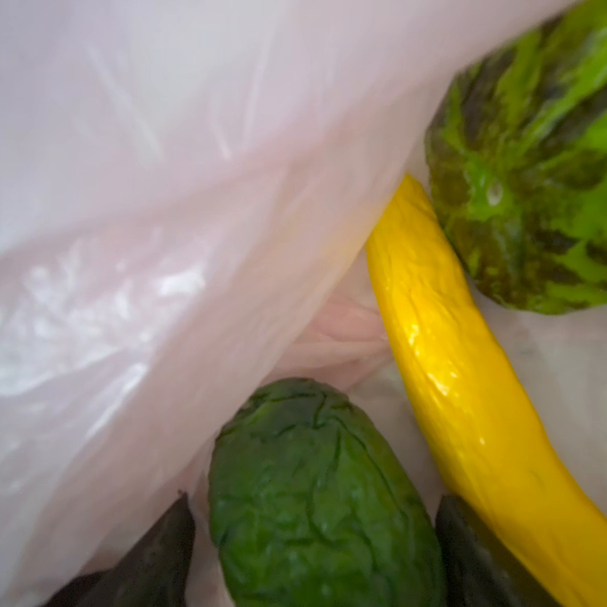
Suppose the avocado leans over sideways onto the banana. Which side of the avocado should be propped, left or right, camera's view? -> right
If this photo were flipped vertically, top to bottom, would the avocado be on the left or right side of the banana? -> left
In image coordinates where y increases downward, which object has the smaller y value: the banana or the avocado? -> the banana
